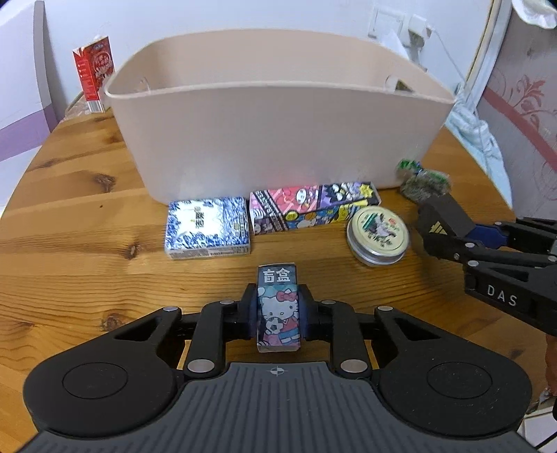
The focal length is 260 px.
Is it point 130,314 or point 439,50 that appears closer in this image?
point 130,314

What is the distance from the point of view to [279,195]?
0.207 metres

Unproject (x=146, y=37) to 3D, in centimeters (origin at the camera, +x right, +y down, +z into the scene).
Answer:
(-29.9, -43.0, 40.7)

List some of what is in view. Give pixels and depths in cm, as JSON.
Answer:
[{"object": "beige bin", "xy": [279, 139], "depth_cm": 16.7}, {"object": "cartoon-printed long box", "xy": [313, 207], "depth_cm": 20.7}, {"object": "Hello Kitty box", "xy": [277, 307], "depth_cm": 13.2}, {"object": "round tin", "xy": [378, 233], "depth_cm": 20.0}, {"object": "red carton", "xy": [95, 78], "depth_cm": 28.5}, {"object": "black box", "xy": [437, 227], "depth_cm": 18.0}]

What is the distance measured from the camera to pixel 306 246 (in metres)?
0.212

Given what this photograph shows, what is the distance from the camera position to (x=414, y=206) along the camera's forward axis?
0.825 feet

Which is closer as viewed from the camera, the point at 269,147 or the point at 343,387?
the point at 343,387

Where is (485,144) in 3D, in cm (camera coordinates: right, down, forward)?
(52.9, -21.7, 48.2)

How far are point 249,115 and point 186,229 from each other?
95mm

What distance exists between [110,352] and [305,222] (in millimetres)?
177

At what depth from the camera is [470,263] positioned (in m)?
0.123

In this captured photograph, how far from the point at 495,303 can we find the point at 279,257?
0.159m

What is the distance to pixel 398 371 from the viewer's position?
55 mm

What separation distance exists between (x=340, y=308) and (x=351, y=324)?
0.047ft

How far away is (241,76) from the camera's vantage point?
29.9 cm

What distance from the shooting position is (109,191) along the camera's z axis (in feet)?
0.762

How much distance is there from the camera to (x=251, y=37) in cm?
25.7

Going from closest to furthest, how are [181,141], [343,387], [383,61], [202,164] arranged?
[343,387]
[181,141]
[202,164]
[383,61]
